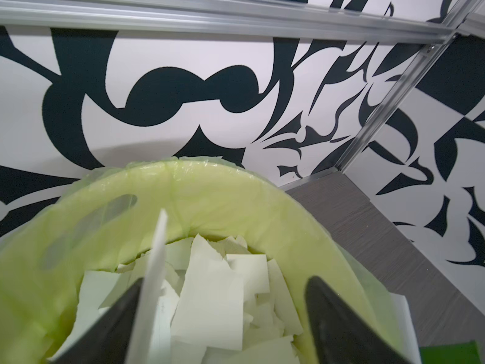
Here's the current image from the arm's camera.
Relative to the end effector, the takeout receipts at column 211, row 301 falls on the left.
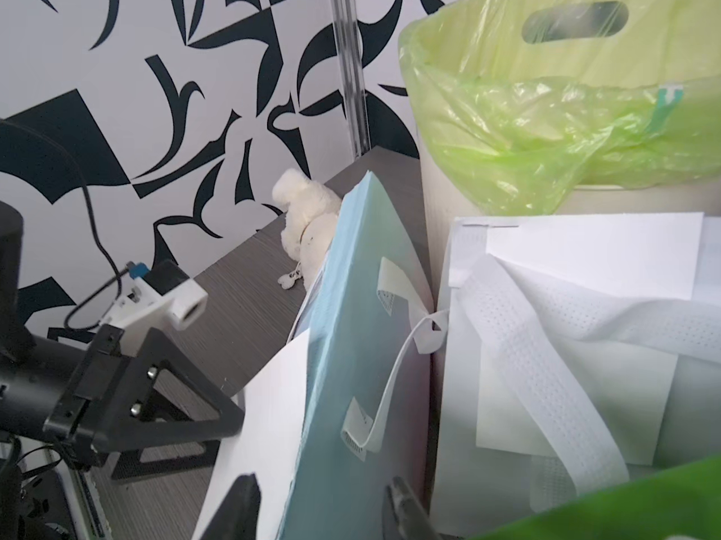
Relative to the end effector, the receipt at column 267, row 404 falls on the left.
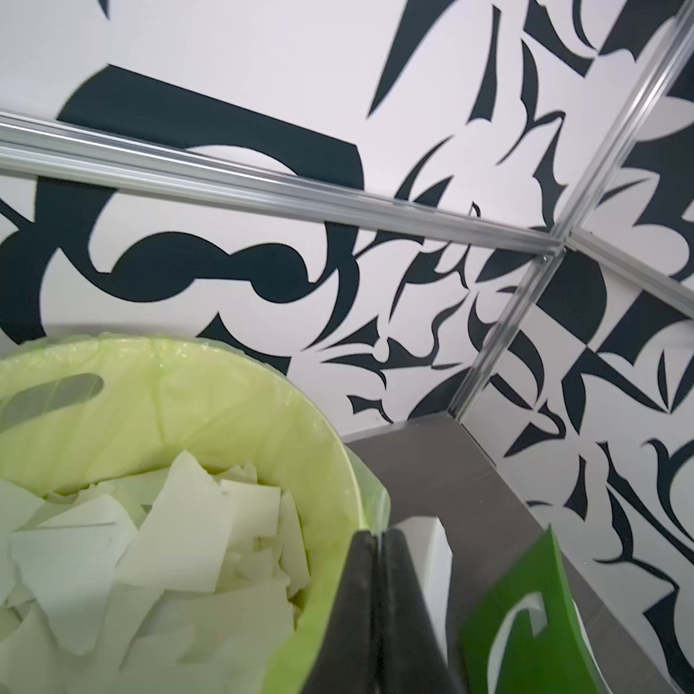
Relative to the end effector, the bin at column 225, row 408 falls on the left.
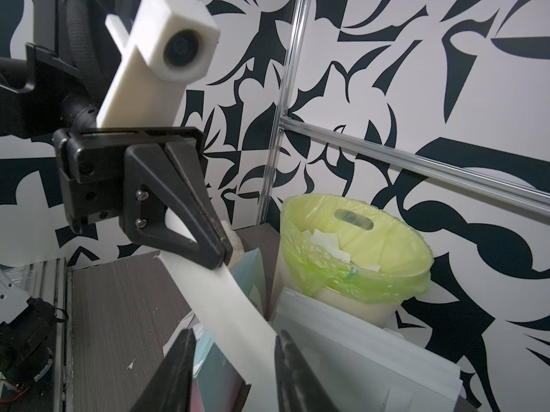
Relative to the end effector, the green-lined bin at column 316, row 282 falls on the right.
